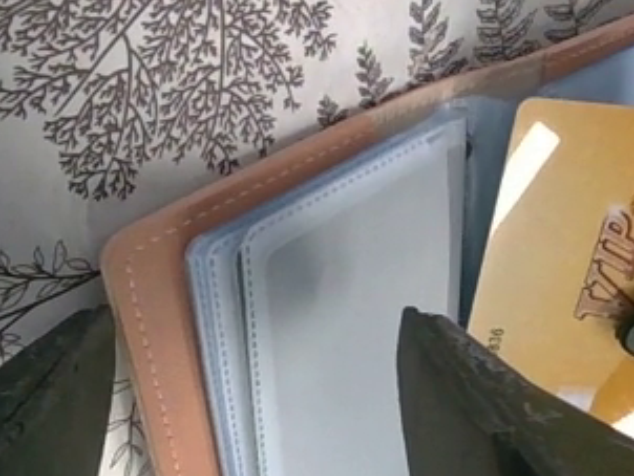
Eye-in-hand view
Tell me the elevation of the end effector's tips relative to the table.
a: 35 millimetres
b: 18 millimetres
b
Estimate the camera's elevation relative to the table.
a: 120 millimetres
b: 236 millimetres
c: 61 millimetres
a
